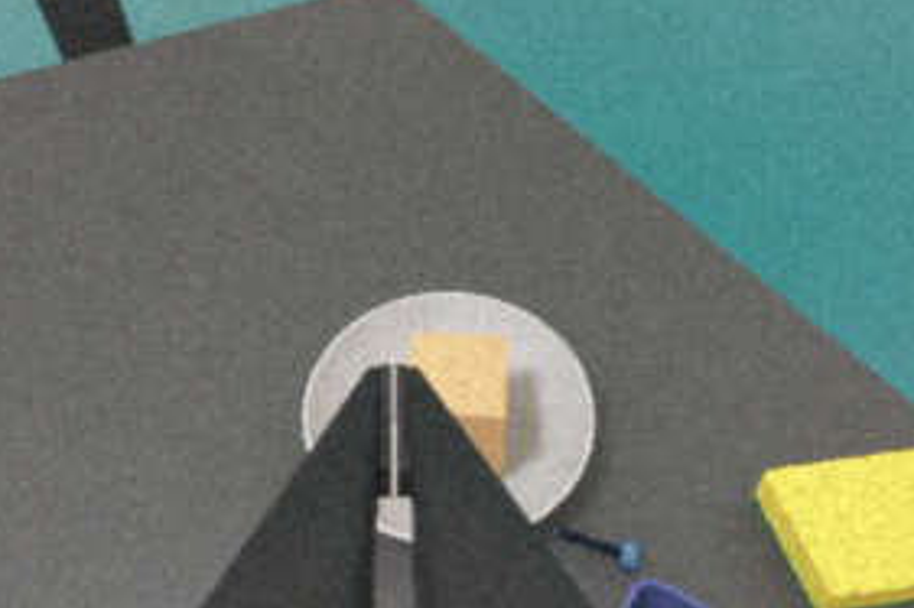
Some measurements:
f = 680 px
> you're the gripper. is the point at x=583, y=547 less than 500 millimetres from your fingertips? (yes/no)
Yes.
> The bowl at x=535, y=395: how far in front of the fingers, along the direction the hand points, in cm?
32.7 centimetres.
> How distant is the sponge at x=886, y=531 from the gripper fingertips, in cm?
40.1 centimetres.
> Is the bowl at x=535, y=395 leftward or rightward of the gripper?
Right.
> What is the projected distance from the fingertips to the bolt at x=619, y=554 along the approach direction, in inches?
8.9 inches.
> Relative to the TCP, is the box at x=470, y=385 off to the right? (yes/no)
Yes.
